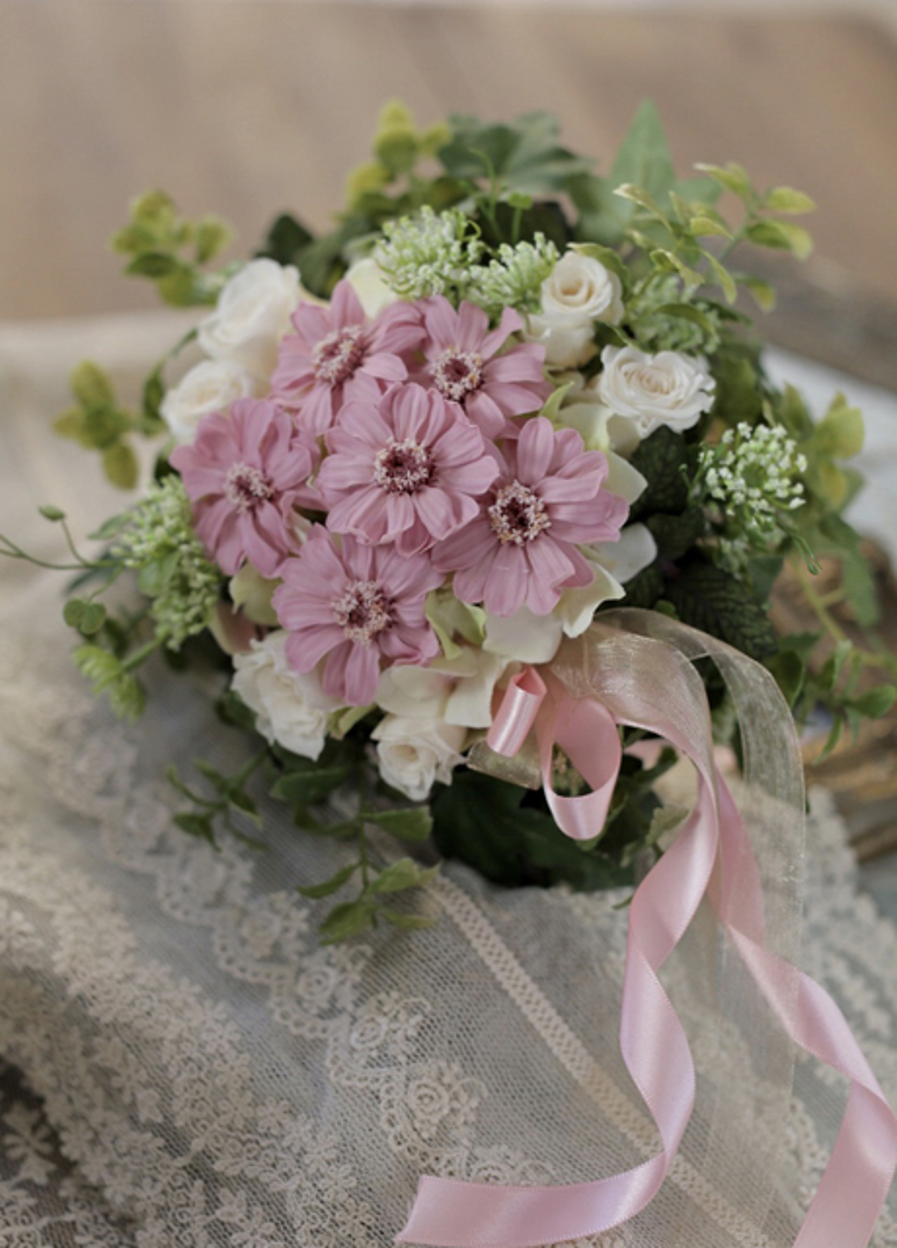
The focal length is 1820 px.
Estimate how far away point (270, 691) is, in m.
0.612
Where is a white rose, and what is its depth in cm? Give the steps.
Pixel: (283, 697)
Edges: (250, 648), (320, 751)
Apparent span = sqrt((320 - 250)^2 + (751 - 648)^2) = 125 px
True span ≈ 4.2 cm
Distance = focal length * true span / apparent span = 1820 * 4.2 / 125 = 61.2 cm
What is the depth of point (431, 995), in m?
0.622
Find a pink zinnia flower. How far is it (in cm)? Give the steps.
Pixel: (535, 525)
Edges: (480, 601), (585, 451)
Apparent span = sqrt((585 - 480)^2 + (601 - 451)^2) = 183 px
True span ≈ 5.7 cm
Distance = focal length * true span / apparent span = 1820 * 5.7 / 183 = 56.7 cm
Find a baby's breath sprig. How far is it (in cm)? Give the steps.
Pixel: (749, 492)
Edges: (736, 574), (761, 426)
Apparent span = sqrt((761 - 736)^2 + (574 - 426)^2) = 150 px
True span ≈ 5.0 cm
Distance = focal length * true span / apparent span = 1820 * 5.0 / 150 = 60.7 cm
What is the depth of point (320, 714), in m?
0.607
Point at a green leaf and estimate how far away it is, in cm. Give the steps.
Pixel: (513, 837)
Edges: (435, 800), (624, 882)
Apparent span = sqrt((624 - 435)^2 + (882 - 800)^2) = 206 px
True span ≈ 7.3 cm
Distance = focal length * true span / apparent span = 1820 * 7.3 / 206 = 64.5 cm
